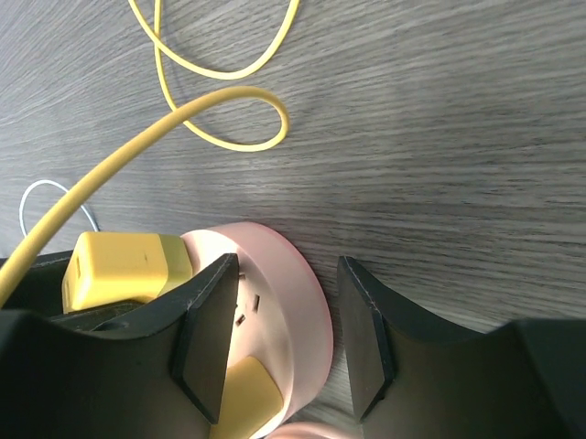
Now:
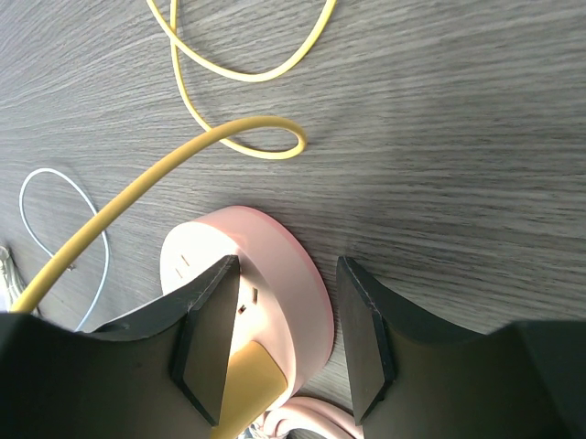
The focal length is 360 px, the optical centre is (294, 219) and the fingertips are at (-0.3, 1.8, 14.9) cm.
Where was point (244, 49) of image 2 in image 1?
[224, 52]
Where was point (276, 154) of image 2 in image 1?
[258, 145]
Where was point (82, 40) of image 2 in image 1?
[78, 54]
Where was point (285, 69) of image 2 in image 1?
[260, 67]
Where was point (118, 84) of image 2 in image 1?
[111, 94]
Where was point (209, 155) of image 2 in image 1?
[195, 155]
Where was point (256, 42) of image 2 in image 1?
[234, 45]
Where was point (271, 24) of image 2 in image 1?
[247, 27]
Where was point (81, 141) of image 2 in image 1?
[77, 151]
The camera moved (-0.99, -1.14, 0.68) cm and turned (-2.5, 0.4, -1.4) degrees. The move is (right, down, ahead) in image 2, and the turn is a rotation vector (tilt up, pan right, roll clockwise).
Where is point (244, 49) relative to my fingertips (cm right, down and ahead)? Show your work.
Match in image 1: (224, 52)
Lens distortion: small
With the camera's turn undone = (224, 52) rotated by (2.5, -0.4, 1.4) degrees = (224, 31)
Parallax in x = 224 - 244 = -20 px
Pixels from centre = 224 - 294 = -70 px
Depth = (focal length · move right - pixels from centre · move ahead) / parallax = (360 · (-0.99) - (-70) · 0.68) / (-20) = (-356.4 - (-47.6)) / (-20) = -308.8 / (-20) = 15.4 cm
Right of the camera = (x - centre x) · depth / focal length = (244 - 294) · 15.4 / 360 = -2.1 cm
Down from the camera = (y - centre y) · depth / focal length = (49 - 219) · 15.4 / 360 = -7.3 cm
From the fingertips = (right, down, depth) - fingertips = (-2.1, -7.3, 15.4) - (-0.3, 1.8, 14.9) = (-1.8, -9.1, 0.5) cm
Would the fingertips close on that exact spot? no
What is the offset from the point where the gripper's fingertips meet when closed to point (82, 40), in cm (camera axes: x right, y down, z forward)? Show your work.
Match in image 1: (78, 54)
Lens distortion: small
With the camera's turn undone = (78, 54) rotated by (2.5, -0.4, 1.4) degrees = (74, 28)
Parallax in y = 28 - 40 = -12 px
Pixels from centre = 28 - 219 = -191 px
Depth = (focal length · move down - pixels from centre · move ahead) / parallax = (360 · (-1.14) - (-191) · 0.68) / (-12) = (-410.4 - (-129.88)) / (-12) = -280.52 / (-12) = 23.4 cm
Right of the camera ≈ -14.0 cm
Down from the camera ≈ -11.8 cm
From the fingertips = (right, down, depth) - fingertips = (-14.0, -11.8, 23.4) - (-0.3, 1.8, 14.9) = (-13.7, -13.6, 8.5) cm
Would the fingertips close on that exact spot? no
